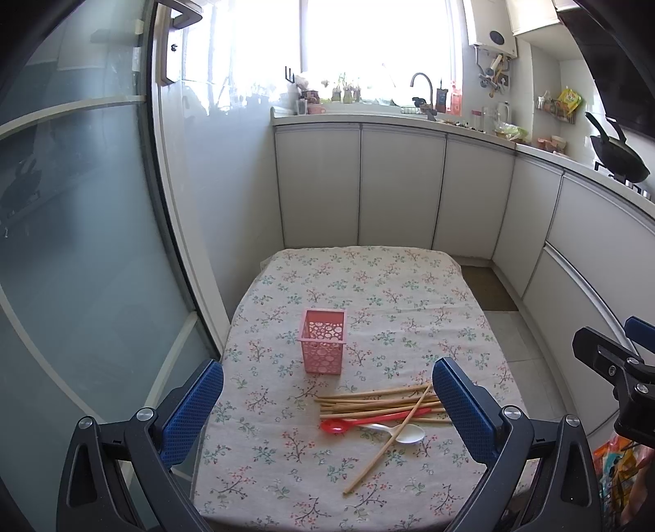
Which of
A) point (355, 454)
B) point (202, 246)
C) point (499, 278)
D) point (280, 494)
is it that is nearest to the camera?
point (280, 494)

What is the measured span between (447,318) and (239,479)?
1.841 feet

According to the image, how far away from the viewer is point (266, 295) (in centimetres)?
63.9

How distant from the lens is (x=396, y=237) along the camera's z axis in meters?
1.278

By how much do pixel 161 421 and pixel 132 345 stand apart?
276mm

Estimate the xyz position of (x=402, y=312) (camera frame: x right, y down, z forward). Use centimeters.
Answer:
(17.9, 6.0, 60.0)

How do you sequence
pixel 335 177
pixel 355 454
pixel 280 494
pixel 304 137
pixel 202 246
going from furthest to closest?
1. pixel 335 177
2. pixel 304 137
3. pixel 202 246
4. pixel 355 454
5. pixel 280 494

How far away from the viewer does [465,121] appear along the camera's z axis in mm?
1255

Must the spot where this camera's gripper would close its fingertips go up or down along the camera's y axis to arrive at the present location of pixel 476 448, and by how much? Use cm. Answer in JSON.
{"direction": "down", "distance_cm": 2.1}

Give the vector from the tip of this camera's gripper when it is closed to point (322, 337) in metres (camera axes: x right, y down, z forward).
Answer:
(-0.013, 0.063, 0.362)

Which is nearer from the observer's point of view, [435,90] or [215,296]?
[215,296]

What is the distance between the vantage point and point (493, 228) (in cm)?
115.9

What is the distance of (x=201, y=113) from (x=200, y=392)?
2.267ft

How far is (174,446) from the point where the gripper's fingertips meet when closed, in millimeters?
89

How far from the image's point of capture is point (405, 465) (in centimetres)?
30.9

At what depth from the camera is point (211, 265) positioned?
0.667 metres

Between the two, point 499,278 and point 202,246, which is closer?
point 202,246

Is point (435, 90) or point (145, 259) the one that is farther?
point (435, 90)

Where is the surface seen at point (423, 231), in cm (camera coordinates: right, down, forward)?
(49.6, -29.4, 123.3)

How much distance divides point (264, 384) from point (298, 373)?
68 millimetres

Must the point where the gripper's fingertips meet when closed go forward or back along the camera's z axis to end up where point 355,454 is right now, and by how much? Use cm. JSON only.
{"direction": "forward", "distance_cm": 20.0}

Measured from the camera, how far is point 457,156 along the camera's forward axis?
97.5cm

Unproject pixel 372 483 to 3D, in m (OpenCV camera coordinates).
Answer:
(0.065, 0.291, 0.290)

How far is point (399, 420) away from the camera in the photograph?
14.76 inches

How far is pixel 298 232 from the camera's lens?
1.322 metres

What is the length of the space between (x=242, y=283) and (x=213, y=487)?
0.709 meters

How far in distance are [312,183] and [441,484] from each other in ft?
4.018
